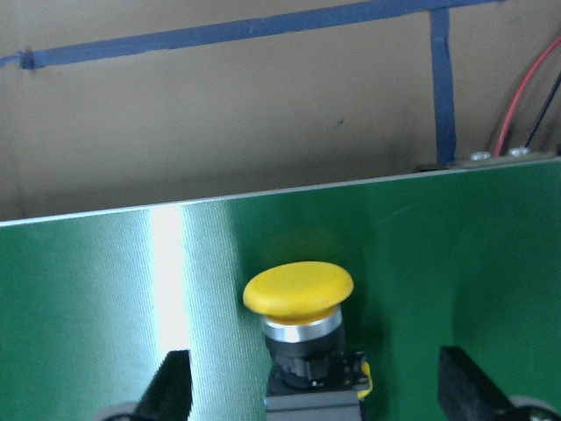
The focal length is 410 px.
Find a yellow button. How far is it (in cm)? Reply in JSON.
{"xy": [299, 293], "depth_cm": 14.5}
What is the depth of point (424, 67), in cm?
21.9
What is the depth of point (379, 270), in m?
0.162
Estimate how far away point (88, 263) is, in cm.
17.7
